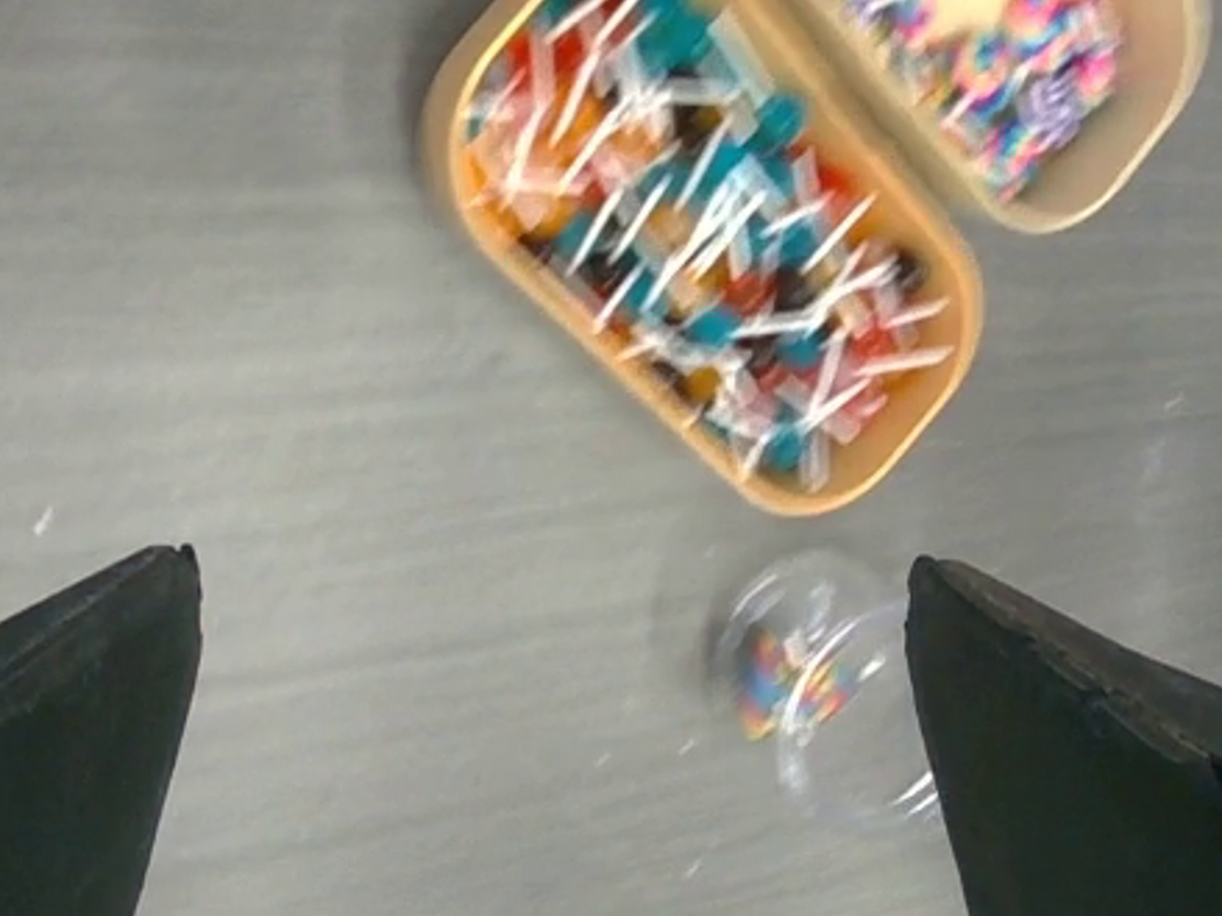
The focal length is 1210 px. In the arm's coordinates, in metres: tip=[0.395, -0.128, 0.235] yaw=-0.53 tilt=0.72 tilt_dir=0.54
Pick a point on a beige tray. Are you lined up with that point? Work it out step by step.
Beige tray: at (903, 221)
Going straight down, the gripper lands at: (263, 314)
Error right in the picture ≈ 0.197 m
Error up in the picture ≈ 0.022 m
Picture right, in the arm's axes = (cos(yaw), sin(yaw)) = (cos(-0.53), sin(-0.53)) = (0.863, -0.506)
Picture up, in the arm's axes = (-sin(yaw), cos(yaw)) = (0.506, 0.863)
Move = error right · picture right + error up · picture up = 0.197 · (0.863, -0.506) + 0.022 · (0.506, 0.863) = (0.181, -0.081) m
New position = tip + move = (0.395, -0.128) + (0.181, -0.081) = (0.576, -0.209) m
Length of the move = √(0.181² + (-0.081)²) = 0.198 m
Lined up (within 0.02 m)? 0.198 ≥ 0.02, so no
